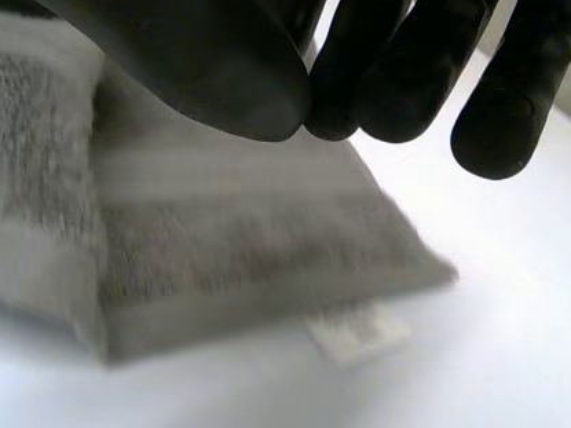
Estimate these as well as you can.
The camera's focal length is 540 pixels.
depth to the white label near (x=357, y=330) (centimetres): 22.9
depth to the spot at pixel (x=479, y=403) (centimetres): 22.6
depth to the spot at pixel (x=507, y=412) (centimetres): 22.9
